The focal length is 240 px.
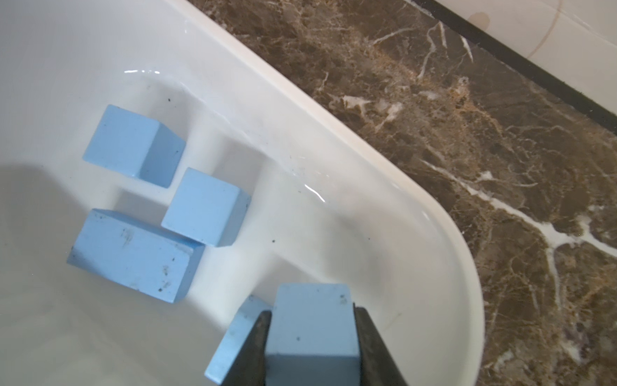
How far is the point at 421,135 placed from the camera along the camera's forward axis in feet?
0.542

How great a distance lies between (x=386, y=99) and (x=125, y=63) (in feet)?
0.586

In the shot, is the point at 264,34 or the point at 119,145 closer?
the point at 119,145

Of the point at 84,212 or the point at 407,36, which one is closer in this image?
the point at 84,212

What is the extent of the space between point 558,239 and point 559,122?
8.2cm

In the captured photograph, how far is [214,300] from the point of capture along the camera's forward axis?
0.141 m

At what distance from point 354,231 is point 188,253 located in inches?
3.80

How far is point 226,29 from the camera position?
0.170m

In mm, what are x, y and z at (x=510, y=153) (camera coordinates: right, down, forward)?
(147, -27, 167)

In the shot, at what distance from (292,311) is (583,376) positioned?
200 mm

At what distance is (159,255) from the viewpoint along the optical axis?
12.9 cm

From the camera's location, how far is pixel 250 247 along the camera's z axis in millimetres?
146

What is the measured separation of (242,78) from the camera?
108 mm

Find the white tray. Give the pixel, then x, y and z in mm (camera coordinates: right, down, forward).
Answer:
(374, 157), at (26, -13, 91)

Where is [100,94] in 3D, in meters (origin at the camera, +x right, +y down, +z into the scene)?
(-0.136, -0.060, 0.155)

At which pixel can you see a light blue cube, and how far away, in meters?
[312,329], 0.082 meters

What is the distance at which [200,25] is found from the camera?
97 mm

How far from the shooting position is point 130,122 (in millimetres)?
123

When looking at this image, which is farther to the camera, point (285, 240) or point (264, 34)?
point (264, 34)
